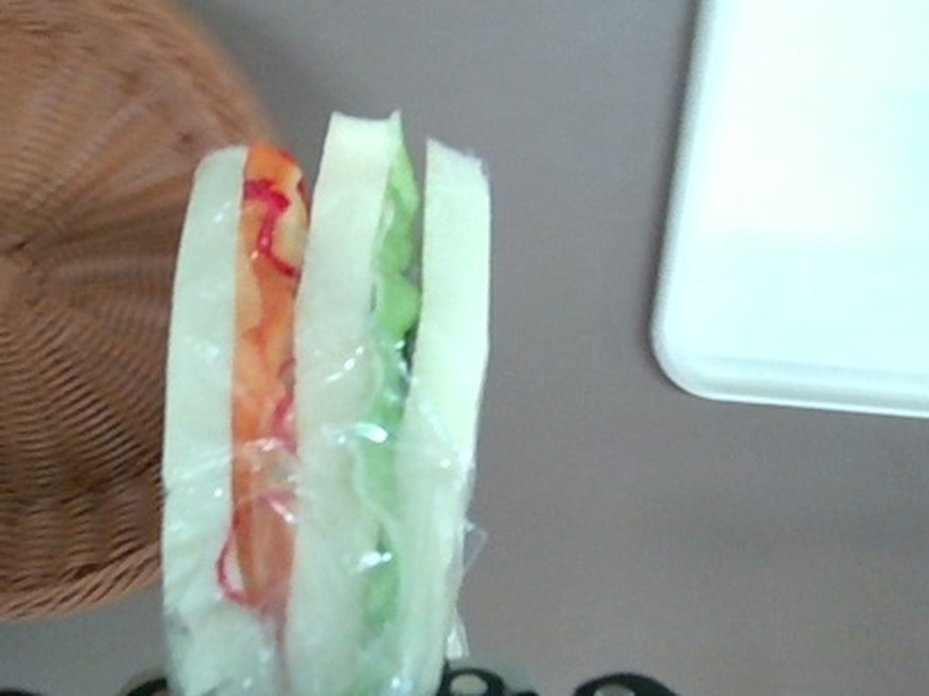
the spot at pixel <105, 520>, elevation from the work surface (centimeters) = 2.8
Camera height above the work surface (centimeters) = 40.3
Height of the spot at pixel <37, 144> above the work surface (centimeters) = 1.5
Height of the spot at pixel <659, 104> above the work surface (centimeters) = 0.0
